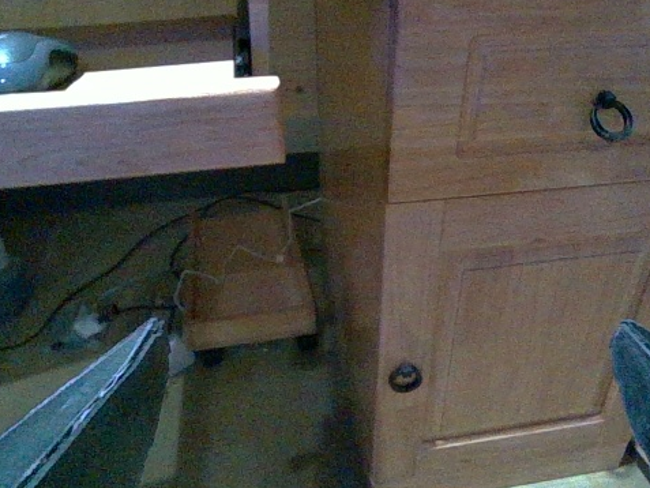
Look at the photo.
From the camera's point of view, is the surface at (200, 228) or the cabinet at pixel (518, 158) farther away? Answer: surface at (200, 228)
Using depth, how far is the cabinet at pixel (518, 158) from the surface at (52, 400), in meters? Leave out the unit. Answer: 0.494
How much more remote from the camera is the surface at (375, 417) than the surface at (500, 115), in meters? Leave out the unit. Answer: 0.227
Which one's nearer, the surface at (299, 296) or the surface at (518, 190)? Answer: surface at (518, 190)
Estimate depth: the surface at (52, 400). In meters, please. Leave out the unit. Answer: 0.079
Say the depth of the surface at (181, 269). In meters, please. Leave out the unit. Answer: 1.398
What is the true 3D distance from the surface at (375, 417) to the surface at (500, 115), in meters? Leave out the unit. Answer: 0.417
